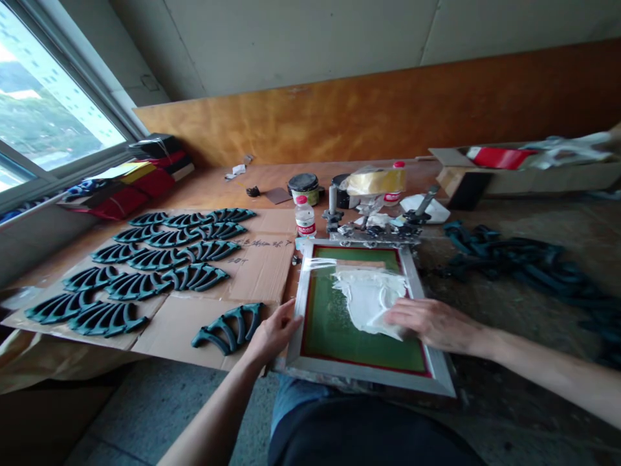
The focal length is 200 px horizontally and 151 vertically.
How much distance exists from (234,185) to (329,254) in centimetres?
87.5

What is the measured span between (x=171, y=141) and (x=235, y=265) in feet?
3.968

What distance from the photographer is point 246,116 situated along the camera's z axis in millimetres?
1021

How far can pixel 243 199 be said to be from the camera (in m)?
0.982

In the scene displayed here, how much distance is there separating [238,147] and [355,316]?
1340 mm

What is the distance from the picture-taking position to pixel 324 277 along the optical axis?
19.62 inches

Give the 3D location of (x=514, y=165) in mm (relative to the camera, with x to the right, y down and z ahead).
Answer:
(651, -292, 713)

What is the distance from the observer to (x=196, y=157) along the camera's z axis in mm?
1285

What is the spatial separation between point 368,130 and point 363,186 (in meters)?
0.918

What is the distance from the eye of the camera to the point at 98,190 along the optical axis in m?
0.804

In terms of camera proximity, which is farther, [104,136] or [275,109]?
[104,136]

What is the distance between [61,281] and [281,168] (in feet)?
4.104

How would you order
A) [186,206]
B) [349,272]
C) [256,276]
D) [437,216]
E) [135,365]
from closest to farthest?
[349,272], [256,276], [437,216], [186,206], [135,365]

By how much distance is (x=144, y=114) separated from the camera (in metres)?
1.033

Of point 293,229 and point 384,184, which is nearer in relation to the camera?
point 384,184

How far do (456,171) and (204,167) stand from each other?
1.484 metres

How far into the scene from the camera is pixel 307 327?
41.4cm

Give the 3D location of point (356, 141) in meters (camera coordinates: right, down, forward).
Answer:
(0.254, -0.684, 1.126)

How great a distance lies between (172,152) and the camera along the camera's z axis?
3.779ft

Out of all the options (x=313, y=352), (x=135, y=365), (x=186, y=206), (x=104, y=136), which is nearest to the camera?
(x=313, y=352)

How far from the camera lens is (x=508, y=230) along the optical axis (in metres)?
0.736

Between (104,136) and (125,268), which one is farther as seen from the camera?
(104,136)

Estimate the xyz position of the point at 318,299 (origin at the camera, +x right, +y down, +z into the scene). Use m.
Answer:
(0.016, 0.196, 0.457)
